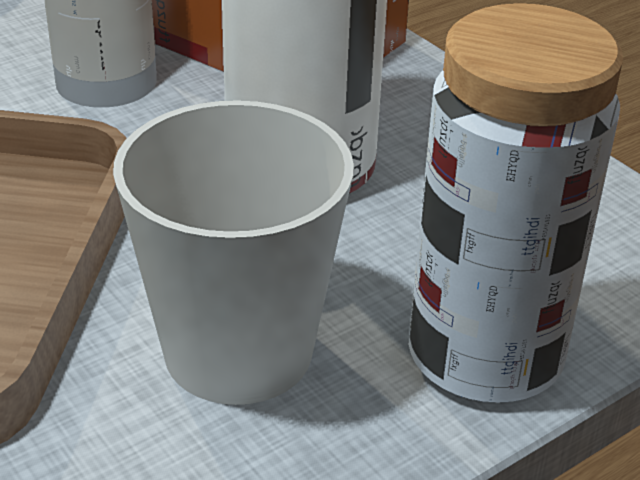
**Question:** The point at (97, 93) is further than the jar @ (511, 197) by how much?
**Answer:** around 212 millimetres

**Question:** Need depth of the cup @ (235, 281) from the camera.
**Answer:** around 381 millimetres

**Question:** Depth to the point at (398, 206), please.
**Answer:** around 529 millimetres

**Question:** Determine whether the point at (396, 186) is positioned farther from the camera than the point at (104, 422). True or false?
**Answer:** true

